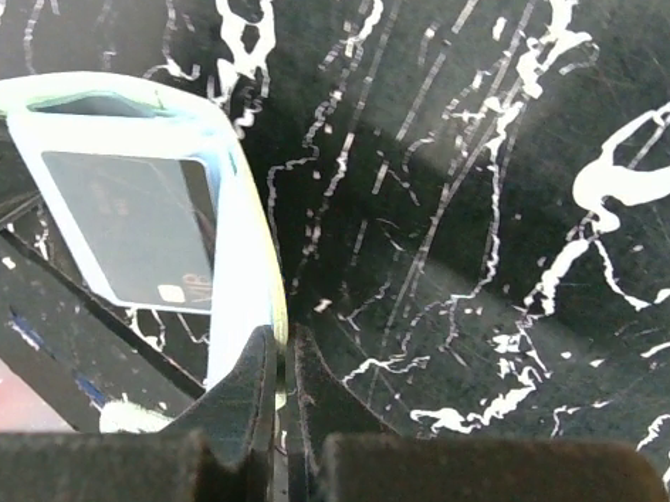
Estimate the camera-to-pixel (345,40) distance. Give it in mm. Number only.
175
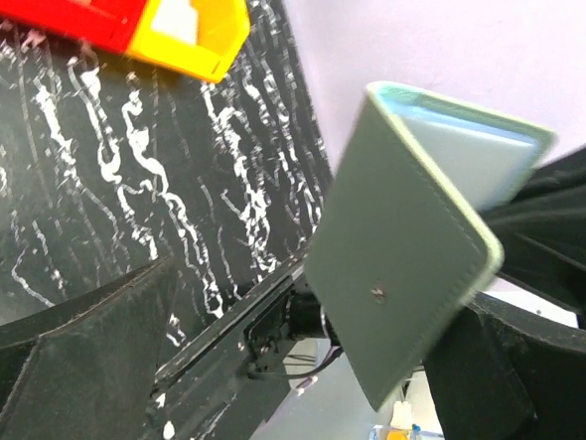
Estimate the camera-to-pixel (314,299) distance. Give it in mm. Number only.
505
